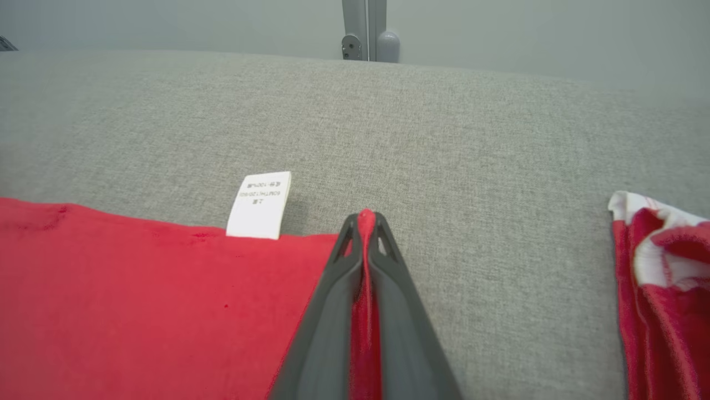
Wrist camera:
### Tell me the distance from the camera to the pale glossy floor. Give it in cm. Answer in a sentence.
I don't see a pale glossy floor.

